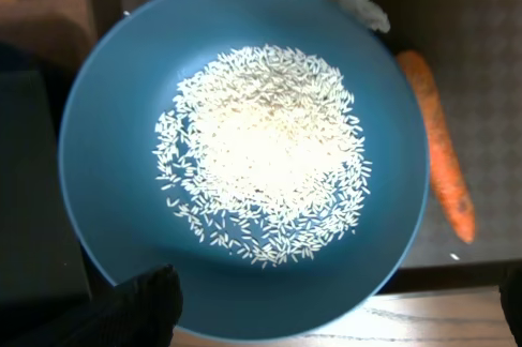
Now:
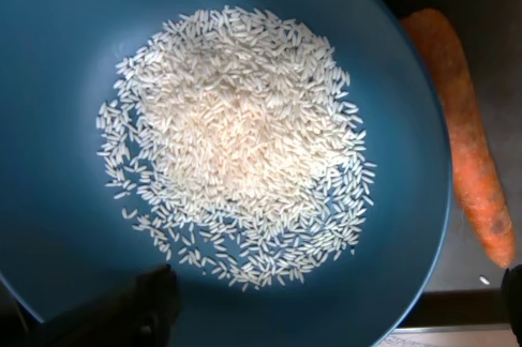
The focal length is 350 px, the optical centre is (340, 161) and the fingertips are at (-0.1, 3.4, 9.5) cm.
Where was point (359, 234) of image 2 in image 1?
[358, 217]
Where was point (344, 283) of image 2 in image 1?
[344, 258]
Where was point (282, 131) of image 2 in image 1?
[304, 135]
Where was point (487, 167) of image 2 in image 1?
[453, 161]
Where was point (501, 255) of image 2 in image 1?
[465, 230]
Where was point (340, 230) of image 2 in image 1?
[343, 215]
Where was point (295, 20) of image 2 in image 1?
[316, 56]
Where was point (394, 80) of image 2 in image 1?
[388, 97]
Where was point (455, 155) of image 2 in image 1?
[430, 152]
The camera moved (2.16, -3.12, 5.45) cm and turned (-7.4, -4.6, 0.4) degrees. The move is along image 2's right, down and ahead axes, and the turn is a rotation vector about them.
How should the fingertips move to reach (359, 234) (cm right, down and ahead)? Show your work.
Same point in image 1: (358, 217)
Lens distortion: small
Without the rotation = (358, 217) rotated by (7.4, 4.6, -0.4) degrees = (386, 171)
Parallax in y = 171 - 234 = -63 px
Pixels from centre = 171 - 161 = 10 px
Depth = (focal length * move down - pixels from centre * move ahead) / parallax = (350 * (-3.12) - 10 * 5.45) / (-63) = (-1092 - 54.5) / (-63) = -1146.5 / (-63) = 18.2 cm
Right of the camera = (x - centre x) * depth / focal length = (359 - 340) * 18.2 / 350 = 1.0 cm
Down from the camera = (y - centre y) * depth / focal length = (234 - 161) * 18.2 / 350 = 3.8 cm
From the fingertips = (right, down, depth) - fingertips = (1.0, 3.8, 18.2) - (-0.1, 3.4, 9.5) = (1.1, 0.4, 8.7) cm
Is that point where the fingertips would close? no
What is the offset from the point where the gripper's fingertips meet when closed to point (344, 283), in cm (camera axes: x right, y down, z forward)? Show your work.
Same point in image 1: (344, 258)
Lens distortion: small
Without the rotation = (344, 258) rotated by (7.4, 4.6, -0.4) degrees = (372, 211)
Parallax in y = 211 - 283 = -72 px
Pixels from centre = 211 - 161 = 50 px
Depth = (focal length * move down - pixels from centre * move ahead) / parallax = (350 * (-3.12) - 50 * 5.45) / (-72) = (-1092 - 272.5) / (-72) = -1364.5 / (-72) = 19.0 cm
Right of the camera = (x - centre x) * depth / focal length = (344 - 340) * 19.0 / 350 = 0.2 cm
Down from the camera = (y - centre y) * depth / focal length = (283 - 161) * 19.0 / 350 = 6.6 cm
From the fingertips = (right, down, depth) - fingertips = (0.2, 6.6, 19.0) - (-0.1, 3.4, 9.5) = (0.3, 3.2, 9.5) cm
Is that point where the fingertips would close? no
